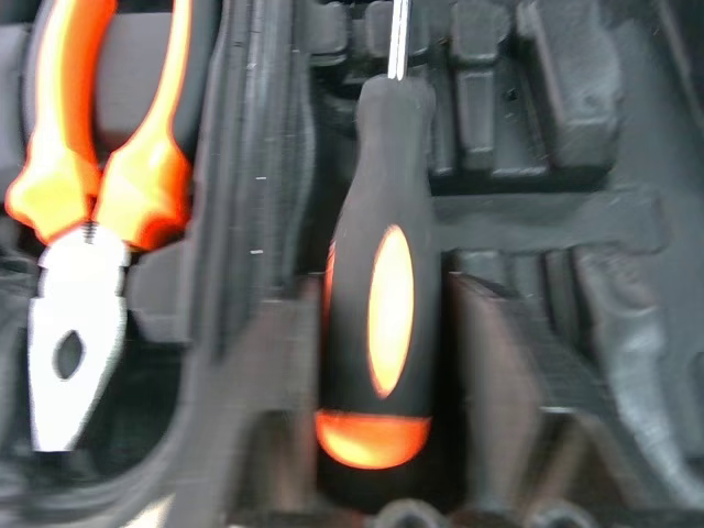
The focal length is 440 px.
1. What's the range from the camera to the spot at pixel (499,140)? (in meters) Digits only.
0.116
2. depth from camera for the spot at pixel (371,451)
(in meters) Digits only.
0.075
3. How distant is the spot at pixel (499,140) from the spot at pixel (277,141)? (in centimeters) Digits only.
5.9
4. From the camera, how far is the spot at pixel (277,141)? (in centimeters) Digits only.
10.8
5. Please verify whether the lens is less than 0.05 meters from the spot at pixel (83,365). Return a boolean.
false
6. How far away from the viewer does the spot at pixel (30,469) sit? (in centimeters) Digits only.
9.3
